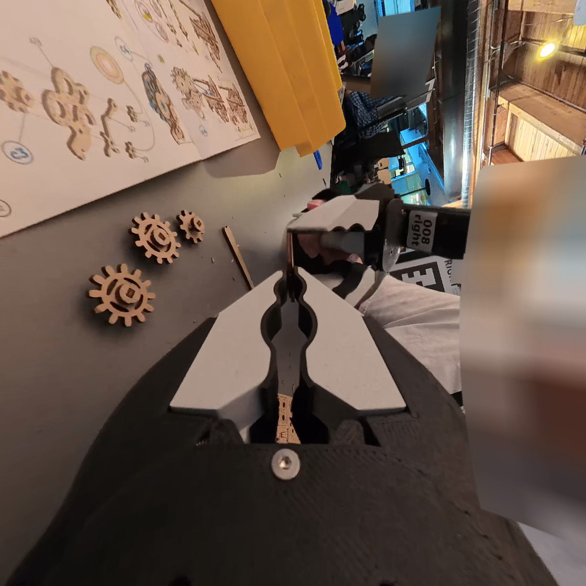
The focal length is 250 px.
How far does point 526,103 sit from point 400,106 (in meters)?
4.34

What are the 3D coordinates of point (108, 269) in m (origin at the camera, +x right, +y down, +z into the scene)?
(-0.083, -0.010, 0.110)

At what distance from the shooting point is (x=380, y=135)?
2.07 m

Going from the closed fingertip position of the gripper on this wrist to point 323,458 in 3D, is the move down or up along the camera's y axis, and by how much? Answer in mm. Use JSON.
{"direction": "down", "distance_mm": 49}

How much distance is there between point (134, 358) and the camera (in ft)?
0.40

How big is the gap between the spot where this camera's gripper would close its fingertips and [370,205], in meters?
0.10

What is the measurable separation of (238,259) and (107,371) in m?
0.13

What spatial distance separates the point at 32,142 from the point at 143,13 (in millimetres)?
148

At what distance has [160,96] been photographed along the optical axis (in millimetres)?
157

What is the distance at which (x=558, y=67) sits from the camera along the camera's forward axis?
3.48 m

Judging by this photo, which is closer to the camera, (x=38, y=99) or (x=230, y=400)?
(x=230, y=400)

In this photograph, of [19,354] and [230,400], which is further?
[19,354]

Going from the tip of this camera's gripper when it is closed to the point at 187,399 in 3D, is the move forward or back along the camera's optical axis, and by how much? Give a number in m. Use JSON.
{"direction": "back", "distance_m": 0.086}

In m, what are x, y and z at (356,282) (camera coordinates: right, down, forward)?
(0.058, -0.010, 0.223)

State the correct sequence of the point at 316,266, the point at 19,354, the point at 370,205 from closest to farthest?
1. the point at 19,354
2. the point at 370,205
3. the point at 316,266

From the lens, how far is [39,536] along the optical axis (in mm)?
82

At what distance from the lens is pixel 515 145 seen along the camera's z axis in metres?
4.71

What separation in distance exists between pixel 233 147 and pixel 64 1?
0.477ft

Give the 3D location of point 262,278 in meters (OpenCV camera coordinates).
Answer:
(-0.031, -0.015, 0.254)

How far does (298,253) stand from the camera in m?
0.28

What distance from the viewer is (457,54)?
14.944 feet

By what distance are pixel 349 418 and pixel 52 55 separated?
0.18 meters

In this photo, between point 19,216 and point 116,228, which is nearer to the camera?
point 19,216

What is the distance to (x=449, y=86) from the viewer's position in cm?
488.5

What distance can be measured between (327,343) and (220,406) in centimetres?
3.8

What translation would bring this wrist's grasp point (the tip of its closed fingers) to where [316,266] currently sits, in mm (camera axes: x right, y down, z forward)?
(27, -15, 126)

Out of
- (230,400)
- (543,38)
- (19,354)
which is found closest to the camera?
(230,400)
